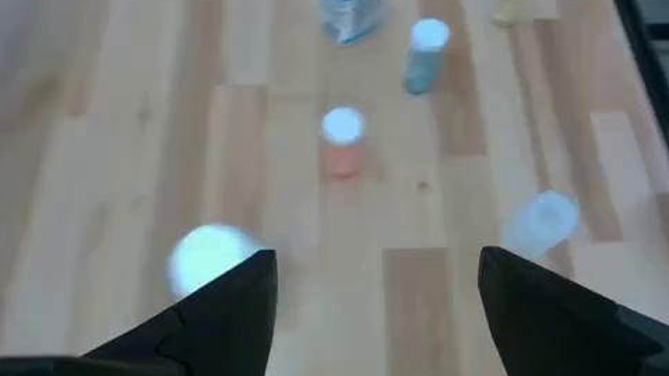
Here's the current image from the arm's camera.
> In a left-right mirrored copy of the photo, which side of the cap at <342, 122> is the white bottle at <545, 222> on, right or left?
left
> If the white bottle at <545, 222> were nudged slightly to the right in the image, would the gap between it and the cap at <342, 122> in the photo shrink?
no
